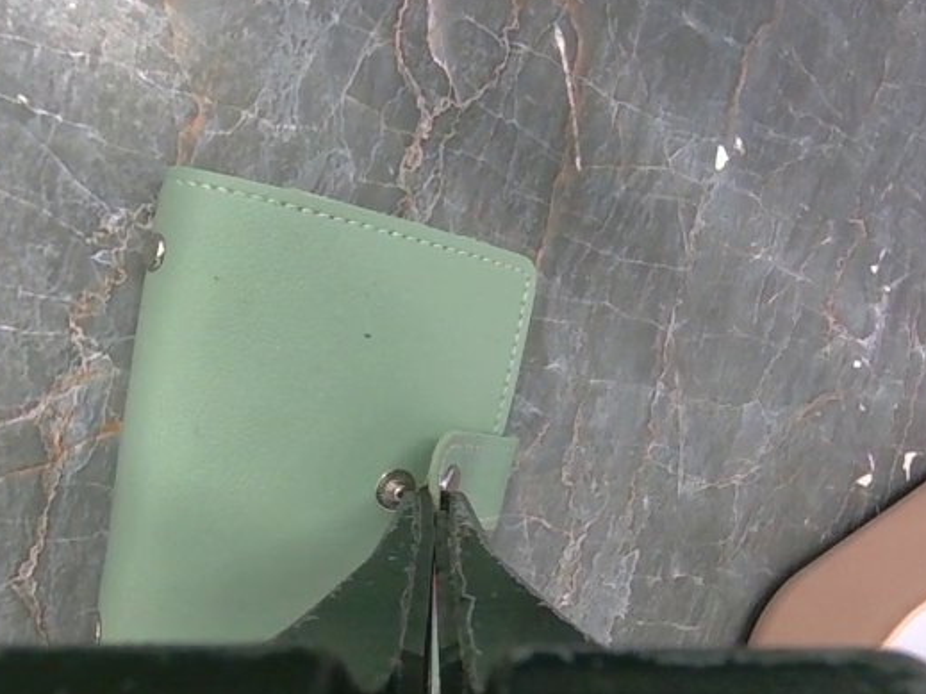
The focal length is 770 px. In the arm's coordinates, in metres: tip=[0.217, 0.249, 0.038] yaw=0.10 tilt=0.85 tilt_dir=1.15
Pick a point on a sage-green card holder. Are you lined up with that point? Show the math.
Sage-green card holder: at (329, 341)
Spot straight below the gripper: (369, 472)
Gap right in the image ≈ -0.018 m
Gap up in the image ≈ 0.032 m
Image right, in the arm's axes = (cos(yaw), sin(yaw)) = (cos(0.10), sin(0.10)) = (0.995, 0.100)
Image up, in the arm's axes = (-sin(yaw), cos(yaw)) = (-0.100, 0.995)
Move = gap right × image right + gap up × image up = -0.018 × (0.995, 0.100) + 0.032 × (-0.100, 0.995) = (-0.021, 0.030) m
New position = tip + move = (0.217, 0.249) + (-0.021, 0.030) = (0.196, 0.279) m
Distance to move = √((-0.021)² + 0.030²) = 0.037 m
Lined up (within 0.02 m)? 0.037 ≥ 0.02, so no
